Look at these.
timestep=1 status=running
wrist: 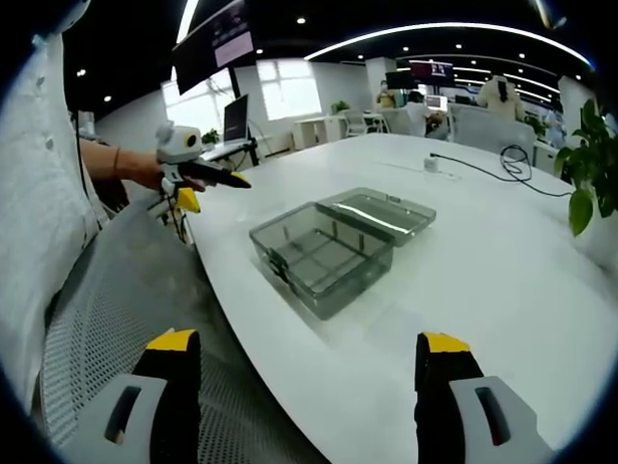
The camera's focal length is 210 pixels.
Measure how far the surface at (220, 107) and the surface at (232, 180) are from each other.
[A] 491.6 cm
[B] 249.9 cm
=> [A]
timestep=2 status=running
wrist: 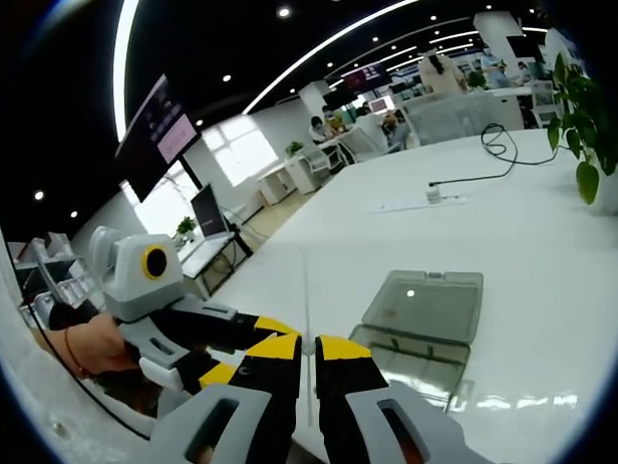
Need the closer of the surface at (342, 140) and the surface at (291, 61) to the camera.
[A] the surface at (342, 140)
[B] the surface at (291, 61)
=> [A]
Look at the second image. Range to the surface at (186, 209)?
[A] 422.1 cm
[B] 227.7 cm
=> [A]
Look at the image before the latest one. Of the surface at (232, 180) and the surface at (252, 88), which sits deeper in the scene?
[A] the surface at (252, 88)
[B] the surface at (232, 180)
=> [A]
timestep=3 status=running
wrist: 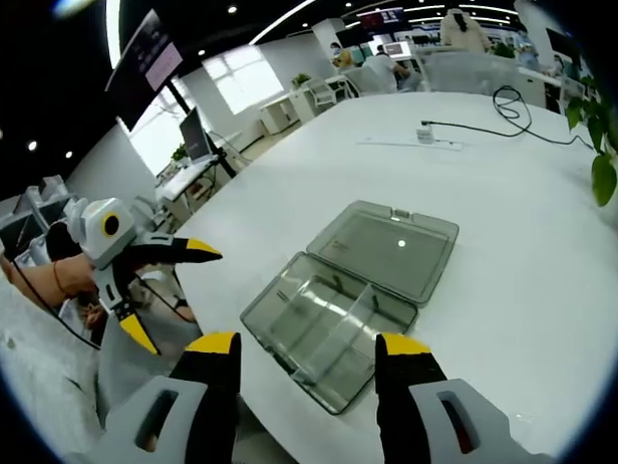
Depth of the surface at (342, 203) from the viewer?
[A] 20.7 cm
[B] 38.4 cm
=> [B]
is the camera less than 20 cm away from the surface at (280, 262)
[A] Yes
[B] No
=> [B]
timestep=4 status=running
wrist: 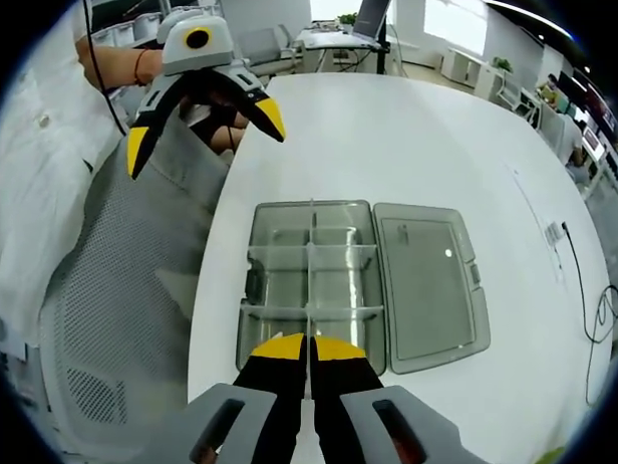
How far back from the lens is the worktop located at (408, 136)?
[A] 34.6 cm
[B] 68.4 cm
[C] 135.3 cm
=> [A]
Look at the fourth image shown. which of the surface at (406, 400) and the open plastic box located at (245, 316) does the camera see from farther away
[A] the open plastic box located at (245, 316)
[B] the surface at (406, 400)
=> [A]
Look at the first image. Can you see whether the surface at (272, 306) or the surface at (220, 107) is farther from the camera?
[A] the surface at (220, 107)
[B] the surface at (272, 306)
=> [A]
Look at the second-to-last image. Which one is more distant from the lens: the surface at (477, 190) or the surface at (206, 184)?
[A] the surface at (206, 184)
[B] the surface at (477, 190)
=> [A]
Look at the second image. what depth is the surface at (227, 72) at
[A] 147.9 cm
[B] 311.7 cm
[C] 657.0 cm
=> [B]
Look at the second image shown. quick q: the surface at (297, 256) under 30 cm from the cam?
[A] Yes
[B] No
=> [B]
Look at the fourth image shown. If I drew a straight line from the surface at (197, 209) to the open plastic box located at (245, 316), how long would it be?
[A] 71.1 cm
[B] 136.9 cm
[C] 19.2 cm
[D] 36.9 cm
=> [C]
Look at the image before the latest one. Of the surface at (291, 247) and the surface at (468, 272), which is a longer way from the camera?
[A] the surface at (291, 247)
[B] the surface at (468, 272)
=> [A]
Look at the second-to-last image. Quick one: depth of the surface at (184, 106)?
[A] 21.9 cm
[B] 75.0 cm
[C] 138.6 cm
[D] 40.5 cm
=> [B]
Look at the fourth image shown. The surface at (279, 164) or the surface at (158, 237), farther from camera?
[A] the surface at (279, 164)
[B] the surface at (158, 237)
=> [A]
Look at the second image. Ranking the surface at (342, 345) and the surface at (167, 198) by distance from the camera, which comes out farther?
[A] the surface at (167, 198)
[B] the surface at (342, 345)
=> [A]
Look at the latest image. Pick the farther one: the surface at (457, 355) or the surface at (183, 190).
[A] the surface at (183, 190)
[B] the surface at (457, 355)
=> [A]
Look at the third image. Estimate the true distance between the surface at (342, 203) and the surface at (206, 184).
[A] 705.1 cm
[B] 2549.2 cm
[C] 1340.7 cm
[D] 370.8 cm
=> [D]
